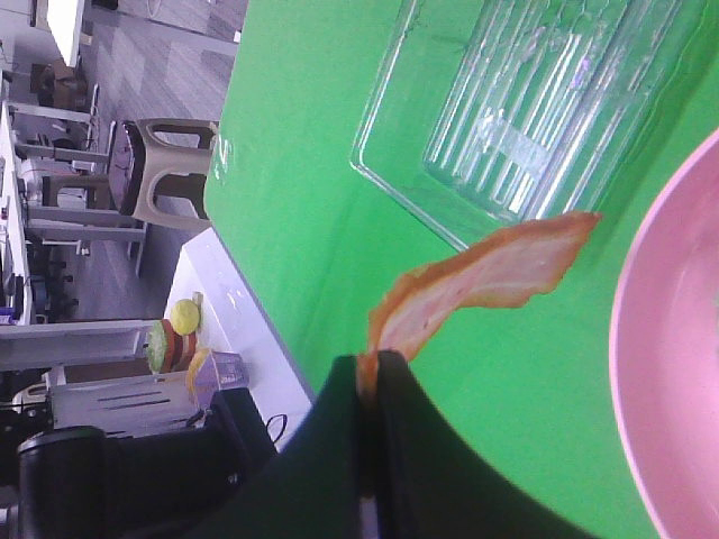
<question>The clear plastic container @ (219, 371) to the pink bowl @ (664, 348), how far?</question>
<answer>89.8 cm</answer>
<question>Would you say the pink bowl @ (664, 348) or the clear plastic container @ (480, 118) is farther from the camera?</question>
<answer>the clear plastic container</answer>
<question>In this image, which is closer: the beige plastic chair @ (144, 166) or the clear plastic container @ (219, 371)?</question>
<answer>the clear plastic container</answer>
